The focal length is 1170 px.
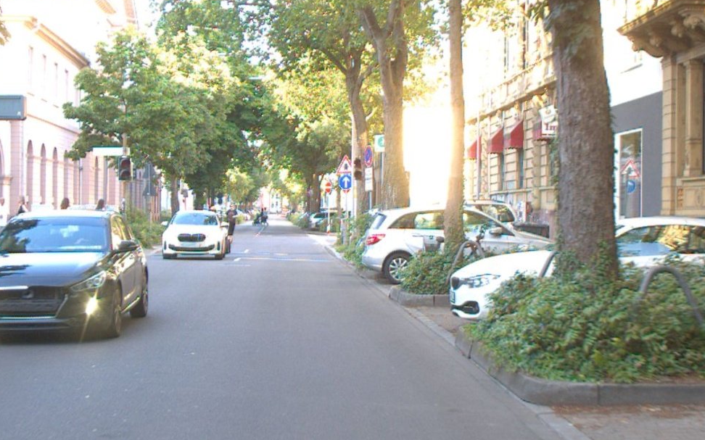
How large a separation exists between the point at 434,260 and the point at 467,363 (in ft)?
27.7

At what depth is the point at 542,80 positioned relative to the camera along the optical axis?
121 ft

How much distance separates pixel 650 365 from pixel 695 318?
2.44ft

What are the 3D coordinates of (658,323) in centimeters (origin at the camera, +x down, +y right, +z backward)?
(81, 252, -979)

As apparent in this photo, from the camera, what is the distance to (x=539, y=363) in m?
9.78

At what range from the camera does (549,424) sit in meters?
8.39

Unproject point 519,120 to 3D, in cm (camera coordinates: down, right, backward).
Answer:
(-331, 582, -4129)

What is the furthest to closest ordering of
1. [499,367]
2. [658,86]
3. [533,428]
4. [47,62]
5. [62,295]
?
[47,62], [658,86], [62,295], [499,367], [533,428]

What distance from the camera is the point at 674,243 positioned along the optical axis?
14.7m

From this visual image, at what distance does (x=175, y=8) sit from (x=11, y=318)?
24.3m

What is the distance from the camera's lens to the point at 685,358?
9.74 m

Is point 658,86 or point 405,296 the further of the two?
point 658,86

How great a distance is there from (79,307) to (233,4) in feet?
75.6

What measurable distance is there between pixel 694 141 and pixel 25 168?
34.7 m

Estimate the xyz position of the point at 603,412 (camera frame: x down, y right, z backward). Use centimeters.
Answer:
(136, 185, -877)

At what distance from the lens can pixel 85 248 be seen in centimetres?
1398

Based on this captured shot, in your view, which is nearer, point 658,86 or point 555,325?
point 555,325

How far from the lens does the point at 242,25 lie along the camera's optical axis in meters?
37.6

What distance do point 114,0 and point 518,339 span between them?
70.5 m

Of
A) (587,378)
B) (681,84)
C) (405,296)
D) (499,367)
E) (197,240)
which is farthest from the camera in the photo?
(197,240)

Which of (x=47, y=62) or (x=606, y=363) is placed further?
(x=47, y=62)

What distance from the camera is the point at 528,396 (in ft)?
31.4

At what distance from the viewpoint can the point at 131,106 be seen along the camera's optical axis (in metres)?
54.1
